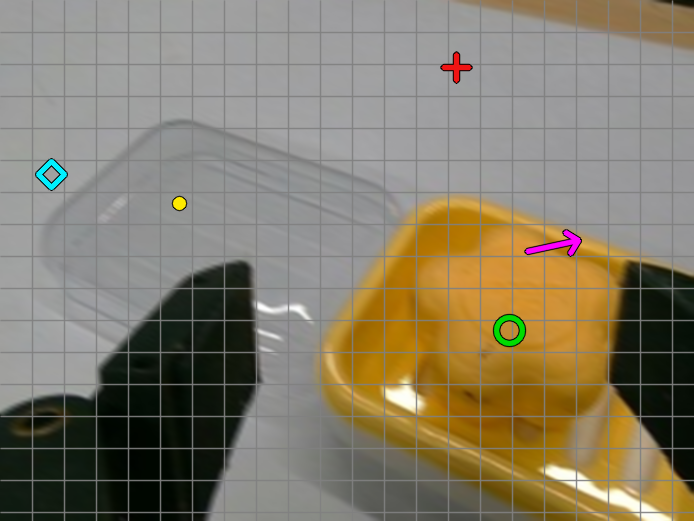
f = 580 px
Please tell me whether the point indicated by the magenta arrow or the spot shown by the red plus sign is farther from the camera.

the spot shown by the red plus sign

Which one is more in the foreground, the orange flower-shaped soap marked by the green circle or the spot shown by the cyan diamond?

the orange flower-shaped soap marked by the green circle

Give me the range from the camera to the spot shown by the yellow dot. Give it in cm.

26.9 centimeters

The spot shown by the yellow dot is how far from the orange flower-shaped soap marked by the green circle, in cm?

16.9 centimeters

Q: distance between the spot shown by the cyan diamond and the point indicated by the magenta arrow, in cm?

24.2 centimeters

